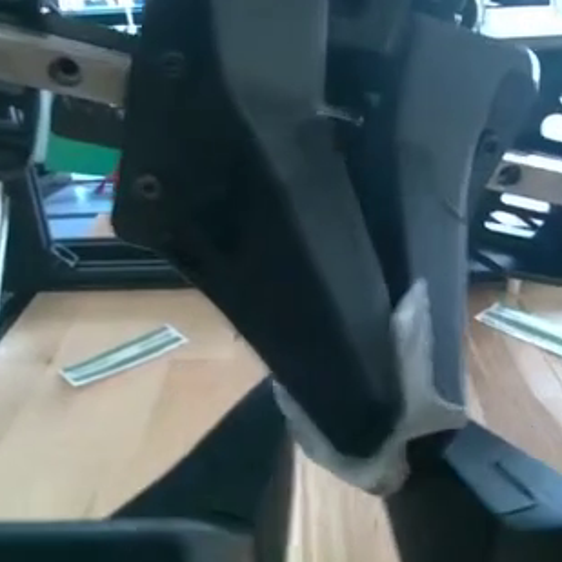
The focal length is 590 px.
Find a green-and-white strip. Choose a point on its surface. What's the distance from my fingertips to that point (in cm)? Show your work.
Where the fingertips would meet: pixel (341, 393), depth ≈ 10.9 cm
Green-and-white strip: pixel (160, 339), depth ≈ 45.0 cm
Forward = object depth − fingertip depth = 45.0 − 10.9 = 34.1 cm
Right of the fingertips ≈ -10.5 cm
Down from the fingertips ≈ 1.7 cm
Total distance = √(forward² + right² + down²) = √(34.1² + (-10.5)² + 1.7²) = 35.7 cm
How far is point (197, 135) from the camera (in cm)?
10.4
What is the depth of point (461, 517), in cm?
6.7
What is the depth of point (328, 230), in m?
0.081
